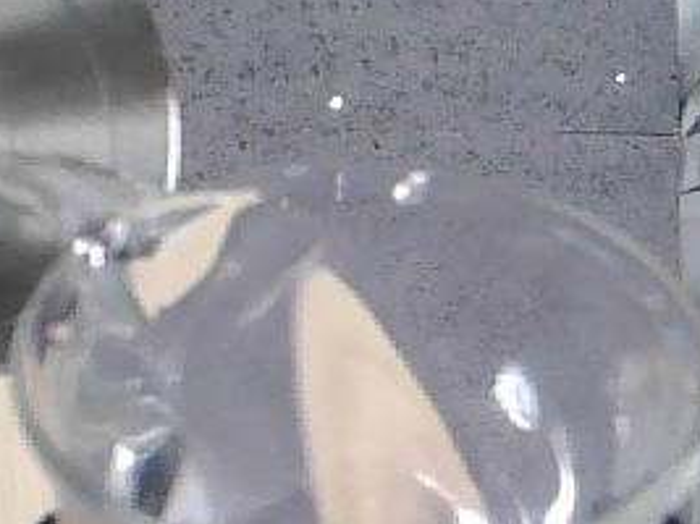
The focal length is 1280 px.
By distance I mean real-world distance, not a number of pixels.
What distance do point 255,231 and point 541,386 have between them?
35 mm

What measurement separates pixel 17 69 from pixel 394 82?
343 mm

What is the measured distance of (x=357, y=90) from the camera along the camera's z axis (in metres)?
0.46

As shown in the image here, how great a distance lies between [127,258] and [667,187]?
1.745 feet

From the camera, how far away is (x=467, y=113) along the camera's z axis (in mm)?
499

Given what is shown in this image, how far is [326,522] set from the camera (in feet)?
0.37

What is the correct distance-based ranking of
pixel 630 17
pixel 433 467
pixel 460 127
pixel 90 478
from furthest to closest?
pixel 630 17
pixel 460 127
pixel 433 467
pixel 90 478

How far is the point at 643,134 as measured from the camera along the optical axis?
0.59 m

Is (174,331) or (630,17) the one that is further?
(630,17)

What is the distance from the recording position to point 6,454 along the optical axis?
0.34 metres

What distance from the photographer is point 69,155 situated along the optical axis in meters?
0.14

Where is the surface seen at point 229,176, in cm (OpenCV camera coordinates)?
(-3.9, -2.8, 41.4)

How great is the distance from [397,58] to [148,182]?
0.34 m

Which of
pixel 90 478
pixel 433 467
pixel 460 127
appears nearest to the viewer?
pixel 90 478

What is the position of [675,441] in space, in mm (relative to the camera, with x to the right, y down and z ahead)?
(36, 20, 141)

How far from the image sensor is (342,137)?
450 mm

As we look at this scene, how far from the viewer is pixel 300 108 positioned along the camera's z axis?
0.43 m

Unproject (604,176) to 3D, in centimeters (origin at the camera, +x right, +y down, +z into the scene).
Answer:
(11.3, -3.8, 56.8)

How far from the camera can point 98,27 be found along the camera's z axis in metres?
0.13

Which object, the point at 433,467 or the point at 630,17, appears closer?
the point at 433,467

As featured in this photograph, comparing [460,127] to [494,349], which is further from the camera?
[460,127]

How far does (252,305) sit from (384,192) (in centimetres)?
2.6

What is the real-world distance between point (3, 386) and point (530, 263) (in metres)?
0.23
